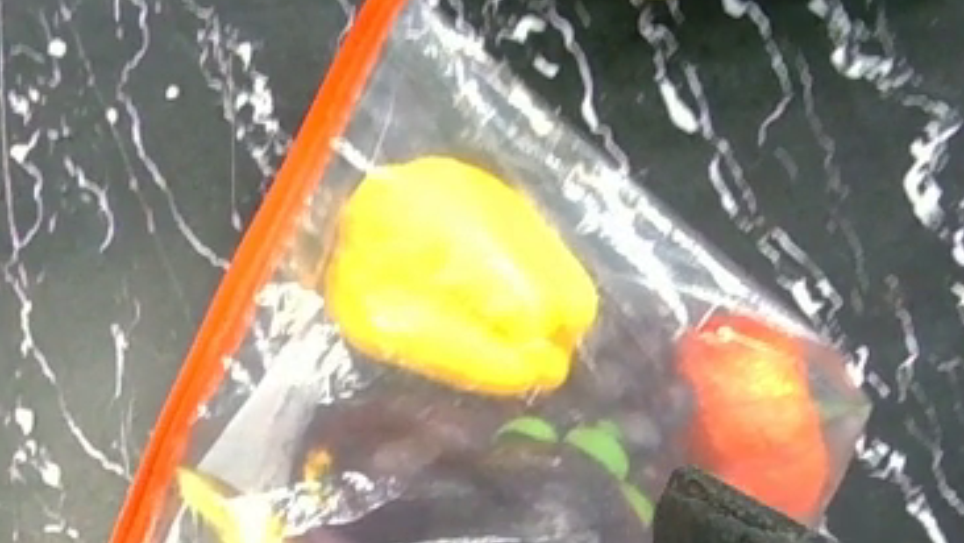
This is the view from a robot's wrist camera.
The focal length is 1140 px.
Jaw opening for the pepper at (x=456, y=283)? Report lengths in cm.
Roughly 9.1 cm.
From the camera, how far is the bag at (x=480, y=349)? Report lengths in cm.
Roughly 36.9 cm.
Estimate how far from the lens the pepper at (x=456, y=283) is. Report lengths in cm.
Roughly 37.5 cm.
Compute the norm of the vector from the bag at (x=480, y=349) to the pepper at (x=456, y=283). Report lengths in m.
Roughly 0.023 m.
